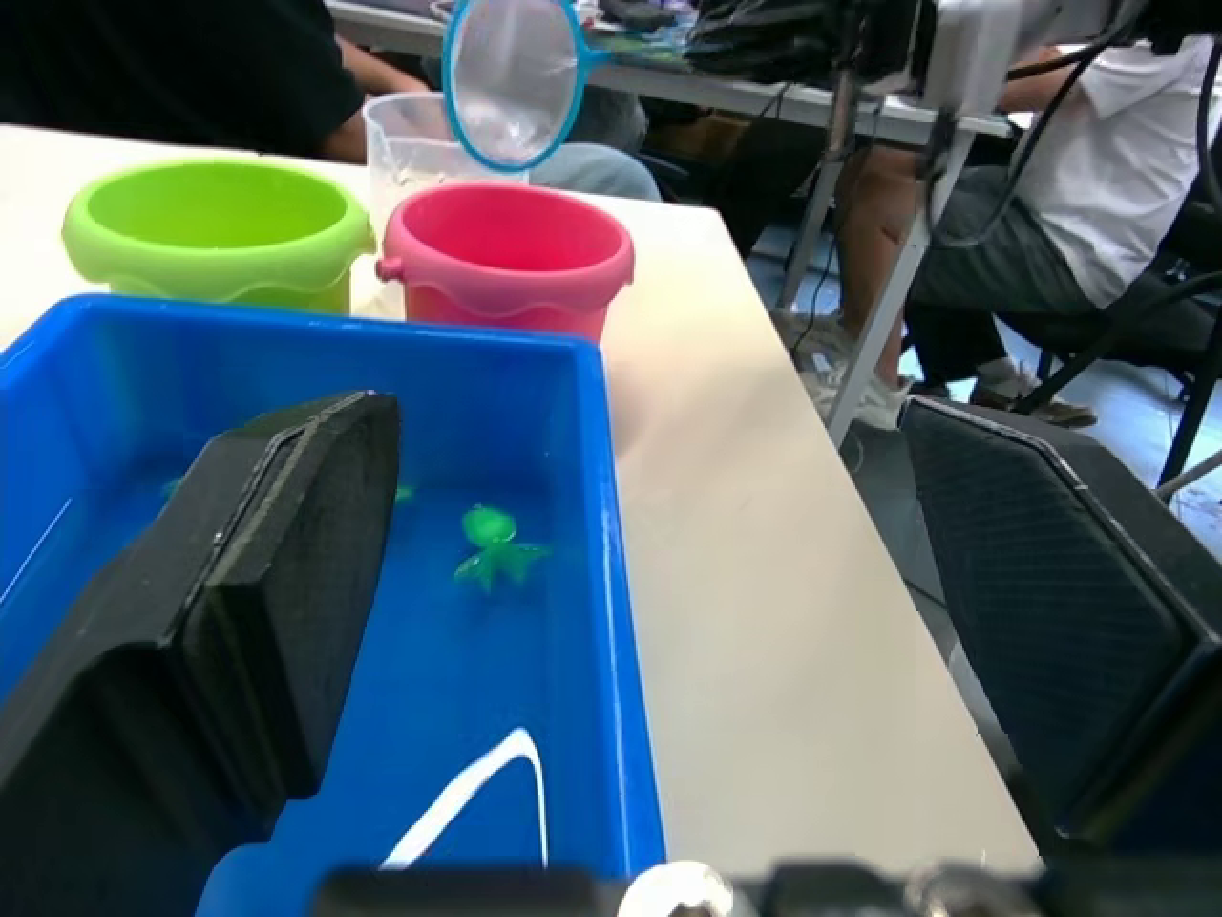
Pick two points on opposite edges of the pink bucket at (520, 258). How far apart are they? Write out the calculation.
Actual size: about 11.1 cm
Edges: (385, 243), (632, 271)
Size in pixels = sqrt((632 - 385)^2 + (271 - 243)^2) = 249 px
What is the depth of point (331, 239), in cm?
31.7
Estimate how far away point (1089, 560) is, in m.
0.065
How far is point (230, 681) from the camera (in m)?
0.060
